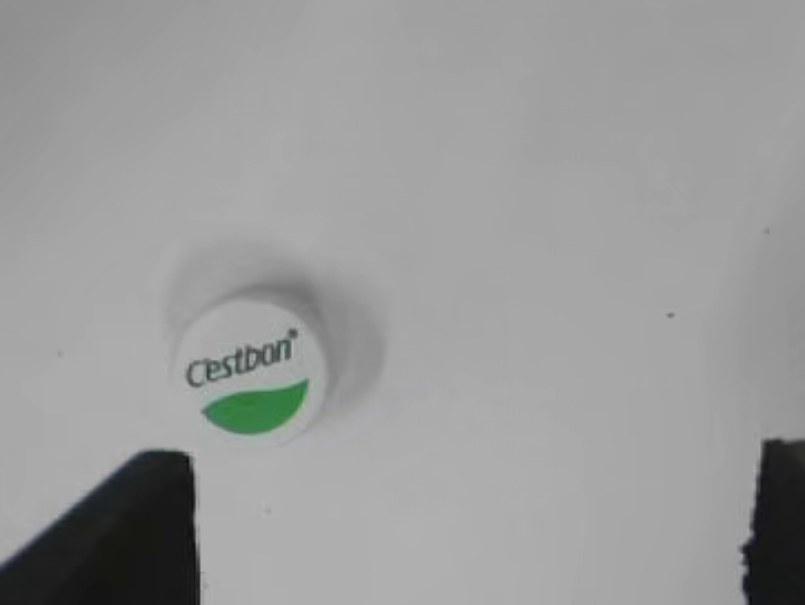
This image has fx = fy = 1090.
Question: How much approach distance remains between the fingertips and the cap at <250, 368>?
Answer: 9.7 cm

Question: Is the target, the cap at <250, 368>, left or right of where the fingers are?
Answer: left

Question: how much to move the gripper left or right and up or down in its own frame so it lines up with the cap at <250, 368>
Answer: 4.5 cm left and 3.1 cm down

